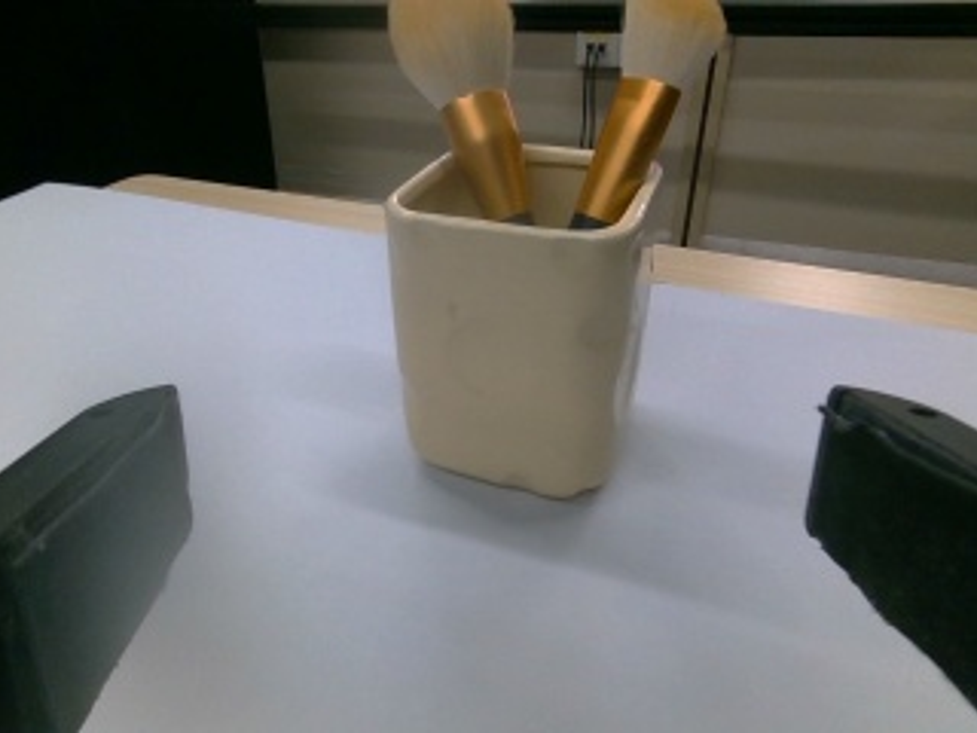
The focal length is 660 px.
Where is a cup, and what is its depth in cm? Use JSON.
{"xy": [517, 297], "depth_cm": 20.1}
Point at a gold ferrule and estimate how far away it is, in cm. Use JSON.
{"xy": [480, 129], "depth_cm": 23.6}
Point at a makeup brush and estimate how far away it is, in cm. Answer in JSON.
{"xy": [450, 35], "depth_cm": 22.4}
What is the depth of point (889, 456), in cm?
7.6
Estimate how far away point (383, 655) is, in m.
0.201
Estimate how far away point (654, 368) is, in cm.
32.0
